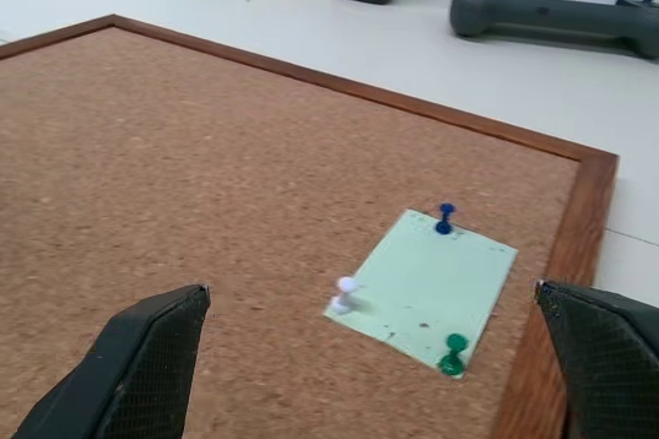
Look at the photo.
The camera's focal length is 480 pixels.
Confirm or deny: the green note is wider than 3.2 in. No
